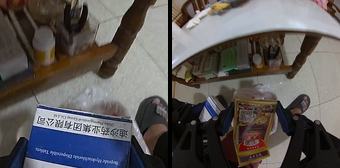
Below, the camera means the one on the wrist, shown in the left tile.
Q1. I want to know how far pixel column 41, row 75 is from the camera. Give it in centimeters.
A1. 42.1 centimeters

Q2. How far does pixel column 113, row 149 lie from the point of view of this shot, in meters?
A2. 0.100 meters

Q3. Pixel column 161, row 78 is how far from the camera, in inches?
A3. 28.1 inches

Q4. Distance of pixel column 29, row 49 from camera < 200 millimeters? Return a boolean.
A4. False

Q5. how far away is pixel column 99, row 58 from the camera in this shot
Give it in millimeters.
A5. 500 millimeters

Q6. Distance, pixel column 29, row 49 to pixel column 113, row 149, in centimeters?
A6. 40.7 centimeters

